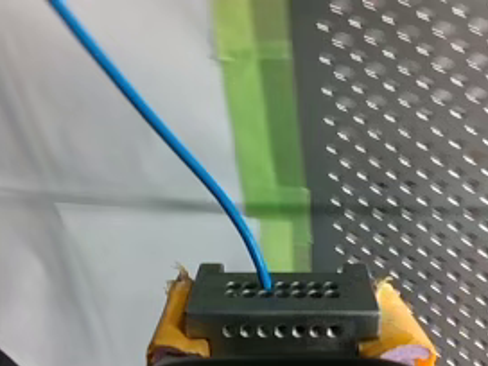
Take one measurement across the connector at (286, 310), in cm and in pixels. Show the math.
True span ≈ 4.0 cm
Edge pixels: (187, 310), (377, 310)
Span in pixels = 377 - 187 = 190 px
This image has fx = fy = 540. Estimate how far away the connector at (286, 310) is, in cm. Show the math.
Depth = focal length × true span / span in pixels = 540 × 4.0 / 190 = 11.4 cm
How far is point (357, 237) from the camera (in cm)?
39.8
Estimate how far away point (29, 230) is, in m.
0.51
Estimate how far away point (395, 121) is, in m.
0.35
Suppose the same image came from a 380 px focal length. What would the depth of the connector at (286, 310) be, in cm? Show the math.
Depth = focal length × true span / span in pixels = 380 × 4.0 / 190 = 8.0 cm
